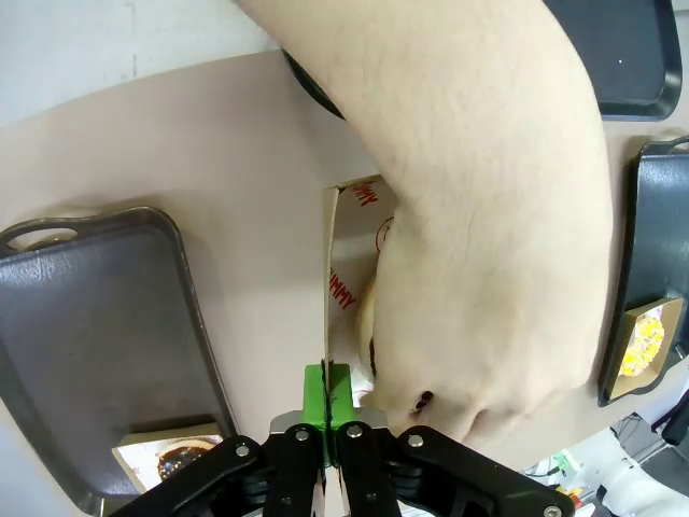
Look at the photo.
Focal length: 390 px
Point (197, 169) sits 11.8 inches from the camera.
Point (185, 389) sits 14.1 inches from the camera.
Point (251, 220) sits 12.7 inches from the camera.
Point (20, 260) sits 11.2 inches from the camera.
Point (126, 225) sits 11.6 inches from the camera.
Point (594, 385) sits 19.3 inches from the camera.
